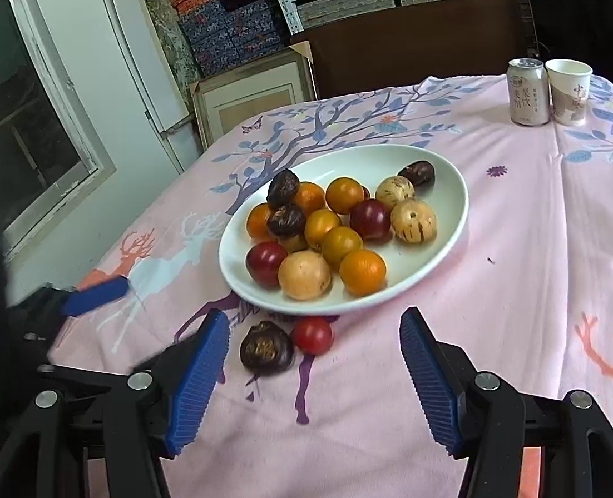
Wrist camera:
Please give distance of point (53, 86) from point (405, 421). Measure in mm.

about 1587 mm

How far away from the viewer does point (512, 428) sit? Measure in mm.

about 58 mm

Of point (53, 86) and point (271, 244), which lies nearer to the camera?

point (271, 244)

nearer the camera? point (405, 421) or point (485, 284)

point (405, 421)

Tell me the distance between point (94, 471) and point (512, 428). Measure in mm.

about 316 mm

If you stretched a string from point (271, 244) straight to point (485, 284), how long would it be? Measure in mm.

about 189 mm

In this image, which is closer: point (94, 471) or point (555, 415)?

point (555, 415)

